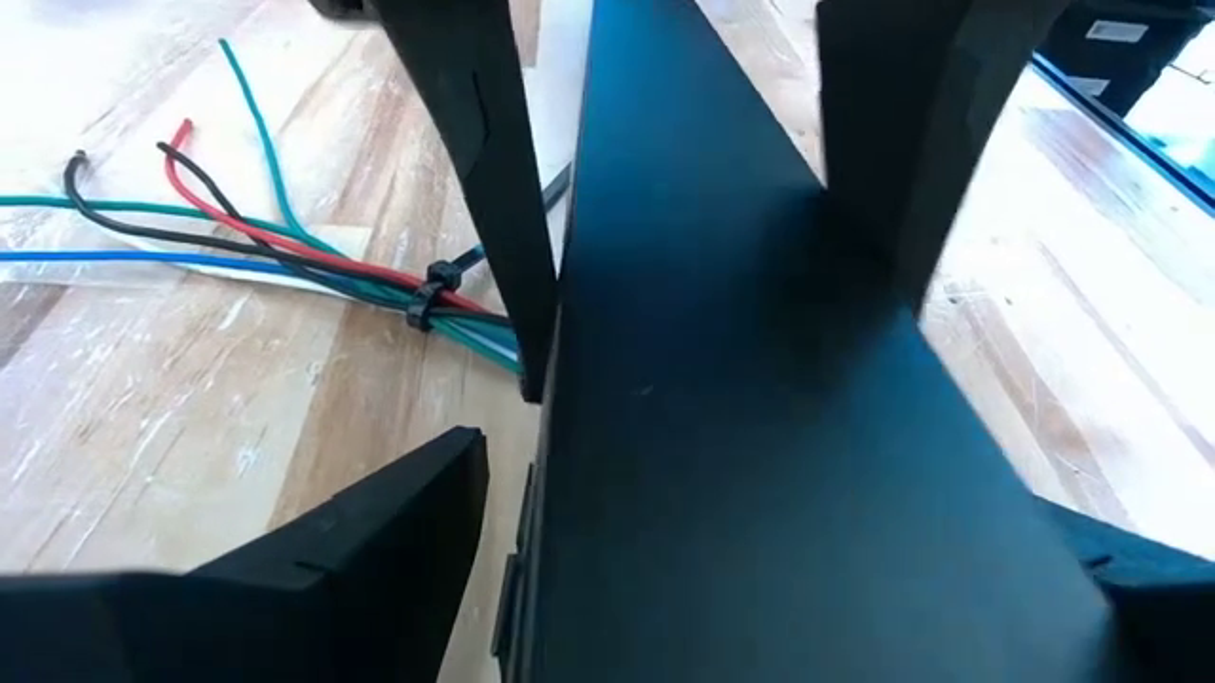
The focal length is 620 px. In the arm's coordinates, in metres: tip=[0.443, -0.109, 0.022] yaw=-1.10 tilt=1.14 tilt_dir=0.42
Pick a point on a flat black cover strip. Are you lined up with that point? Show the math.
Flat black cover strip: pixel (739, 380)
Where the gripper would land if lowered straight down: (669, 454)
Offset right in the image ≈ 0.000 m
Offset up in the image ≈ -0.017 m (as if seen from straight overhead; perspective puts the point's pixel above the landing spot)
Image right, in the arm's axes = (cos(yaw), sin(yaw)) = (cos(-1.10), sin(-1.10)) = (0.454, -0.891)
Image up, in the arm's axes = (-sin(yaw), cos(yaw)) = (0.891, 0.454)
Move = offset right × image right + offset up × image up = 0.000 × (0.454, -0.891) + (-0.017) × (0.891, 0.454) = (-0.015, -0.008) m
Goal = tip + move = (0.443, -0.109) + (-0.015, -0.008) = (0.428, -0.117) m
Distance to move = √((-0.015)² + (-0.008)²) = 0.017 m
Lined up (within 0.02 m)? 0.017 < 0.02, so yes
